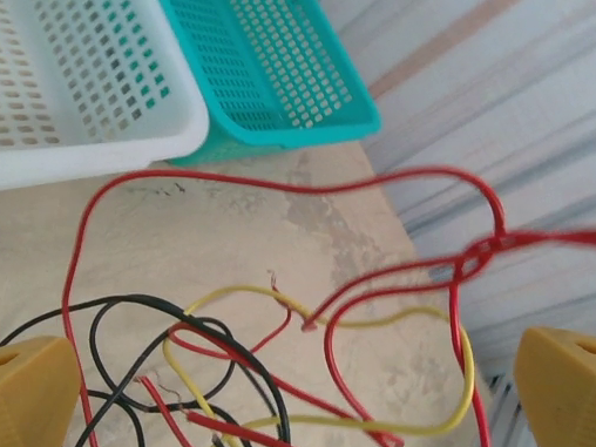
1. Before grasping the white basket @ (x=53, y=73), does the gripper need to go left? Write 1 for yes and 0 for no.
1
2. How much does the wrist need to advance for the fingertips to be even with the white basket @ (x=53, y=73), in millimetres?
277
